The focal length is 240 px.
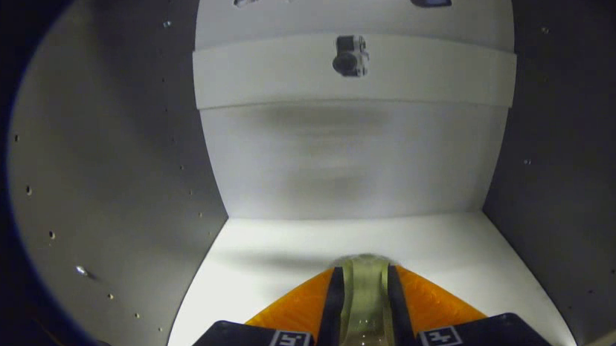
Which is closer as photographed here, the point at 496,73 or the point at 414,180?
the point at 496,73

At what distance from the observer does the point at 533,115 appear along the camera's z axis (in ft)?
0.504

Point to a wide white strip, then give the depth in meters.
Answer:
(269,73), 0.208 meters

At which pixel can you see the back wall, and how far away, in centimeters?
[351,159], 24.9 centimeters

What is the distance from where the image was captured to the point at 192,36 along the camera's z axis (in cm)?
18.8

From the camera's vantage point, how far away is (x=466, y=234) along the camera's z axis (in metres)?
0.238

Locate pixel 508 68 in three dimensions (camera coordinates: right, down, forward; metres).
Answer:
(0.196, -0.126, 0.164)

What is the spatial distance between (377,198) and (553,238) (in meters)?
0.204

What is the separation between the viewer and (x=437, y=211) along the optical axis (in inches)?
10.95

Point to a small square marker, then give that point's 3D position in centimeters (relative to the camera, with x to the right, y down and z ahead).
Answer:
(289, 340), at (-1.1, 6.7, 6.6)

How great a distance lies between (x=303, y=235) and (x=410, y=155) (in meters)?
0.162

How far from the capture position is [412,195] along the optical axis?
0.268 m

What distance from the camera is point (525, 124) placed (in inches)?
6.59

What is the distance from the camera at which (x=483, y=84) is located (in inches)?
7.12

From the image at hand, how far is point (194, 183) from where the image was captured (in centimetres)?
23.9

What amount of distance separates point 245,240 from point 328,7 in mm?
296

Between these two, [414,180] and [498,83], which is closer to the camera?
[498,83]

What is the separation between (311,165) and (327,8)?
0.595 ft

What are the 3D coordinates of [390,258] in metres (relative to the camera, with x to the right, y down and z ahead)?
(0.082, 0.105, 0.231)

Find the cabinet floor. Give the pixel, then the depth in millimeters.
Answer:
(269, 255), 255 millimeters
